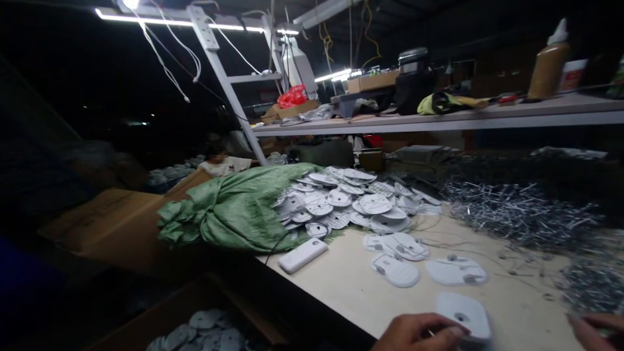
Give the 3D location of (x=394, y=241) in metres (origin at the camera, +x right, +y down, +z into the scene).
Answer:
(0.245, 0.259, 0.603)

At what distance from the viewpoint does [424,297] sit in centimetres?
42.5

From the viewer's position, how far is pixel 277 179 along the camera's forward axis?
813mm

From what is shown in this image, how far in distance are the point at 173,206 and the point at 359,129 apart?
74.3cm

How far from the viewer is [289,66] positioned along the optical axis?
109.4 centimetres

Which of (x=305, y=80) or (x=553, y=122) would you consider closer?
(x=553, y=122)

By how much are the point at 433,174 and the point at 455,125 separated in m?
0.598

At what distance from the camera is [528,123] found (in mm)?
426

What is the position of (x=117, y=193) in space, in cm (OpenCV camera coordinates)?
(-101.2, 12.2, 112.9)

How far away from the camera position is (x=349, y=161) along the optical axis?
4.286 feet

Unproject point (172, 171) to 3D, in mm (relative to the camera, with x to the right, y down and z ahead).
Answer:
(-2138, -78, 3324)

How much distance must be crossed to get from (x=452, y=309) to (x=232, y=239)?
60.8cm

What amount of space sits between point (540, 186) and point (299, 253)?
27.60 inches

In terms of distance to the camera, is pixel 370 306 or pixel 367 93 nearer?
pixel 370 306

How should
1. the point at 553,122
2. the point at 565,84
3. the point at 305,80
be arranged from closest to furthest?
the point at 553,122, the point at 565,84, the point at 305,80

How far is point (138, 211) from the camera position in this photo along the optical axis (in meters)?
0.908

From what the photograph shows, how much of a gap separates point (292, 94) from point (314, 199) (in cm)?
62.0

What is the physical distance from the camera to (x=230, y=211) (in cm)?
75.2

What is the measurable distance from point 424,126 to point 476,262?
465 millimetres

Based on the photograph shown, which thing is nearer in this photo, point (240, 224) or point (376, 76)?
point (376, 76)

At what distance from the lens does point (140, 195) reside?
1.053 m

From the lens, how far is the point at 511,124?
1.416 feet

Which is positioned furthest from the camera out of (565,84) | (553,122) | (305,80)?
(305,80)
